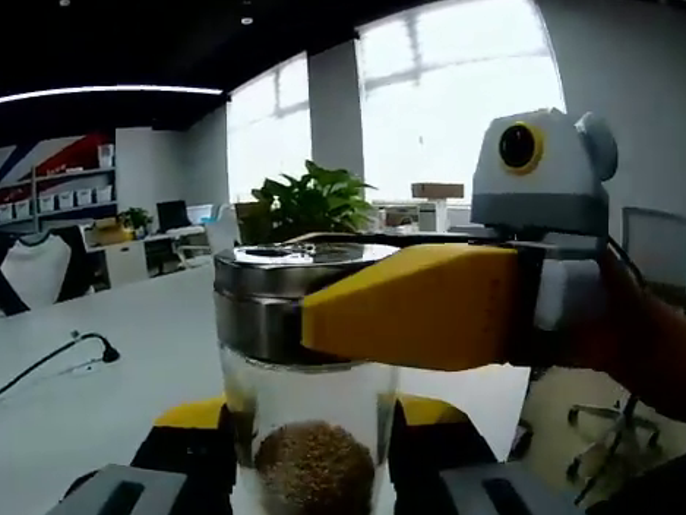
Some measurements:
- Which object lies further away from the lens, the point at (x=287, y=66) or the point at (x=400, y=259)? Use a full sentence.
- Of the point at (x=287, y=66) and the point at (x=400, y=259), the one farther from the camera is the point at (x=287, y=66).
- distance the point at (x=253, y=133) and the seasoning bottle at pixel (x=312, y=420)
Use a full sentence.
- The Euclidean distance from the point at (x=253, y=133) to the seasoning bottle at pixel (x=312, y=420) measures 4.03 m.
- does the point at (x=300, y=419) sit further than 0.16 m away from the lens
Write 1 for yes and 0 for no.
- 0
- Report the point-to-point distance between the point at (x=348, y=158) and the point at (x=300, y=419). Use a full sentence.
- distance from the point at (x=348, y=158) to the point at (x=300, y=419) is roughly 2.82 m
- Would you say the seasoning bottle at pixel (x=312, y=420) or the point at (x=438, y=132) is farther from the camera? Use a full sentence.
- Of the seasoning bottle at pixel (x=312, y=420) and the point at (x=438, y=132), the more remote from the camera is the point at (x=438, y=132).
- Which of these two is further from the camera: the point at (x=540, y=60), the point at (x=348, y=158)? Use a full sentence.
- Comparing the point at (x=540, y=60) with the point at (x=348, y=158), the object at greater depth is the point at (x=348, y=158).
- What distance is the point at (x=253, y=133) from the camera at? Use a full sentence.
- The estimated depth of the point at (x=253, y=133) from the camera is 3.58 m.
- How far apart, point to point, are the point at (x=438, y=132) and the point at (x=287, y=66)? Use a full sentence.
- The point at (x=438, y=132) and the point at (x=287, y=66) are 2.01 m apart.
